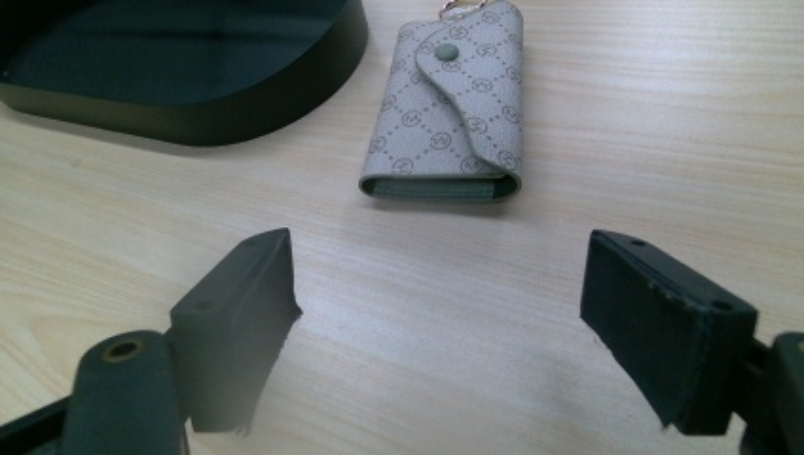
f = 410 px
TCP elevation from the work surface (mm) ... 44
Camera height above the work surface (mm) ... 143
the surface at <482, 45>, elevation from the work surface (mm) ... 25
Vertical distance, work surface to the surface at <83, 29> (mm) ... 0
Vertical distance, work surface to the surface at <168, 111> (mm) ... 25
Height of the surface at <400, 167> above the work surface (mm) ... 19
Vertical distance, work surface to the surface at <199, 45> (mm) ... 0
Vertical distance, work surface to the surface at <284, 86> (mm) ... 21
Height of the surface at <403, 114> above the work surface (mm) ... 21
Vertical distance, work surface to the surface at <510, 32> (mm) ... 23
